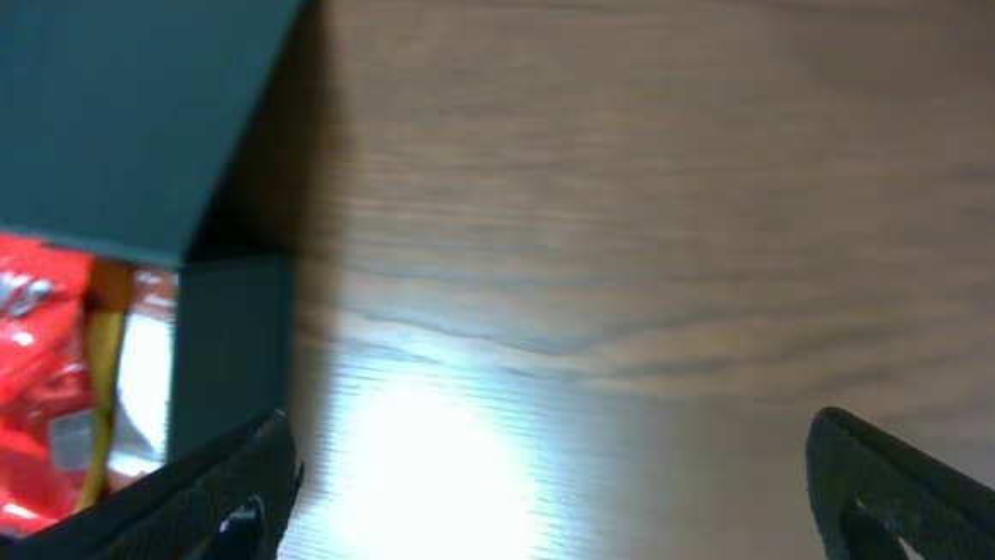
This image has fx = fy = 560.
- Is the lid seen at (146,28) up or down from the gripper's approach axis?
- You'd move up.
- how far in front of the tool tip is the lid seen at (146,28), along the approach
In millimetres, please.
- 231 millimetres in the pointing direction.
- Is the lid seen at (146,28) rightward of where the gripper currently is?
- no
